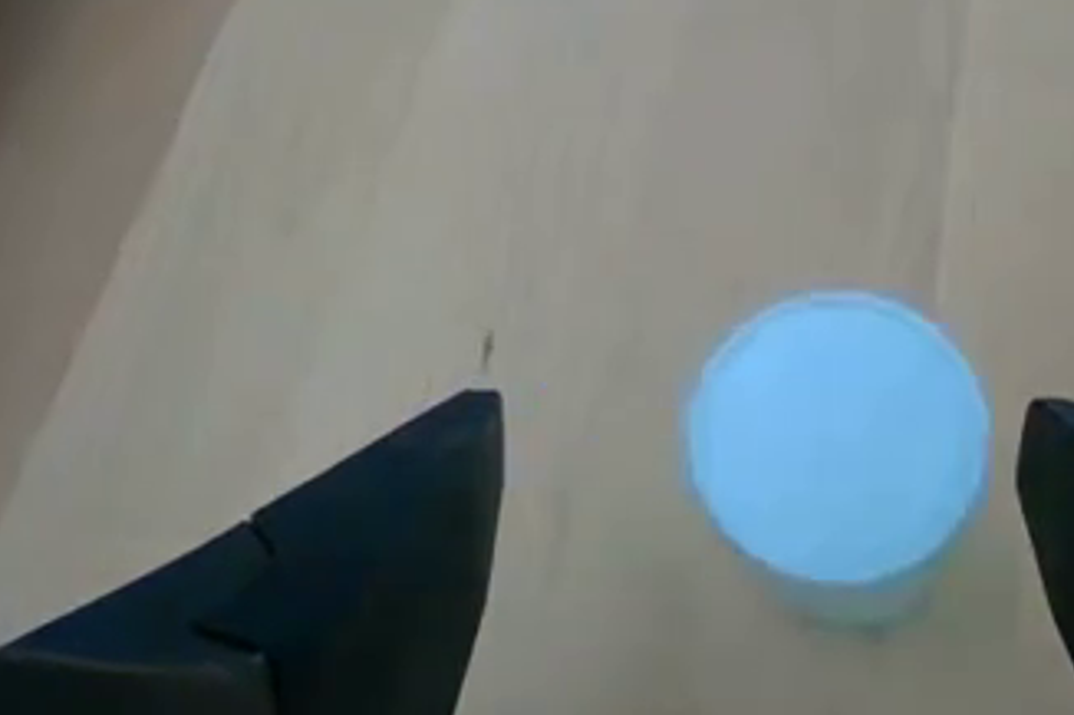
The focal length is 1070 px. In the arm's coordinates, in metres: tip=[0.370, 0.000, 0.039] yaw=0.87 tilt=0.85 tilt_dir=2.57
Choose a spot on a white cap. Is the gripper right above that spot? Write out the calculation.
White cap: at (838, 413)
Where the gripper would land: (760, 432)
Error right in the image: about 0.008 m
Error up in the image: about -0.003 m
Image right, in the arm's axes = (cos(yaw), sin(yaw)) = (cos(0.87), sin(0.87)) = (0.645, 0.764)
Image up, in the arm's axes = (-sin(yaw), cos(yaw)) = (-0.764, 0.645)
Move = error right * image right + error up * image up = 0.008 * (0.645, 0.764) + (-0.003) * (-0.764, 0.645) = (0.007, 0.004) m
New position = tip + move = (0.370, 0.000) + (0.007, 0.004) = (0.377, 0.004) m
Length of the move = sqrt(0.007^2 + 0.004^2) = 0.008 m
Lined up (within 0.02 m)? 0.008 < 0.02, so yes
